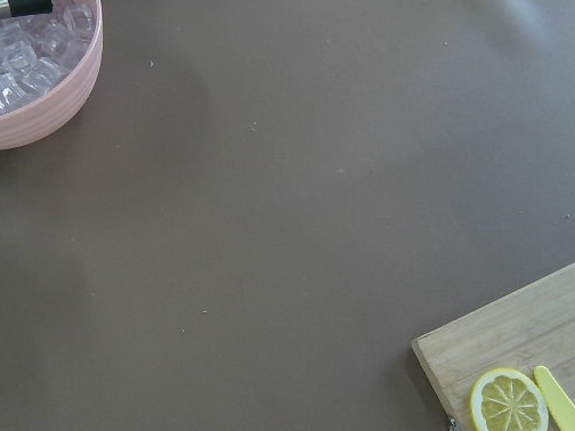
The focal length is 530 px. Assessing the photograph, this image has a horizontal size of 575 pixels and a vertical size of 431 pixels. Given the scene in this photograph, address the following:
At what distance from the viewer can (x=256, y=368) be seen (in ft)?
1.347

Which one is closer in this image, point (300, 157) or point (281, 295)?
point (281, 295)

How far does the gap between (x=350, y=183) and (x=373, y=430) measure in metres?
0.207

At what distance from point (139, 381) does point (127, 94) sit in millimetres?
266

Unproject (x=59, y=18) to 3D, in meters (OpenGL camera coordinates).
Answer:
(-0.196, 0.170, -0.448)

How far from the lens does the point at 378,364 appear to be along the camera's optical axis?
420 mm

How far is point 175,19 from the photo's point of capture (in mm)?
542

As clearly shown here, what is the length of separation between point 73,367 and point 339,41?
395 millimetres

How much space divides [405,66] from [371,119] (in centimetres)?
7.6

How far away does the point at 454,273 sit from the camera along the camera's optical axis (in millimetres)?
457

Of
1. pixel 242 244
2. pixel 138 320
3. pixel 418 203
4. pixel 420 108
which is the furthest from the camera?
pixel 420 108

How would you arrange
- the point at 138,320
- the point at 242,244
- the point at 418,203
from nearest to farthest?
the point at 138,320, the point at 242,244, the point at 418,203

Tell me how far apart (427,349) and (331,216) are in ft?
0.443

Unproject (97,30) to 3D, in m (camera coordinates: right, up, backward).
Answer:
(-0.150, 0.147, -0.412)

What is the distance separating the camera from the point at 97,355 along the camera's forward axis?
40.4cm

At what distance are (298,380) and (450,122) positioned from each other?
0.285m

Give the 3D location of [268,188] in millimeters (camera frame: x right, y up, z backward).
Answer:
(-17, 24, -474)

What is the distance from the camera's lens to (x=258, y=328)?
0.423 m

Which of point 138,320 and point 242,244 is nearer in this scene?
point 138,320

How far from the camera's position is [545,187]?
499 mm

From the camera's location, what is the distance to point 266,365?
0.412 m

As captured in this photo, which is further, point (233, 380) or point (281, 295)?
point (281, 295)

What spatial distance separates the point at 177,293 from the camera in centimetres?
42.8
